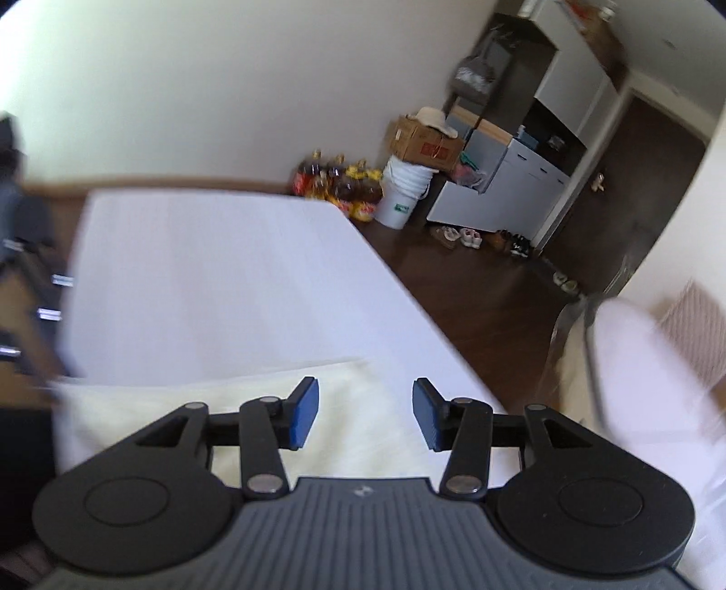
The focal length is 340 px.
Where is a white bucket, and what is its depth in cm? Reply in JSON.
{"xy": [394, 209], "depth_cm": 203.3}
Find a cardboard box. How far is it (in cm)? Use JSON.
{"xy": [414, 142], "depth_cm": 175.1}
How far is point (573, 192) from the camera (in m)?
2.62
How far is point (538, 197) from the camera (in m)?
2.56
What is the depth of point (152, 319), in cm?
23.9
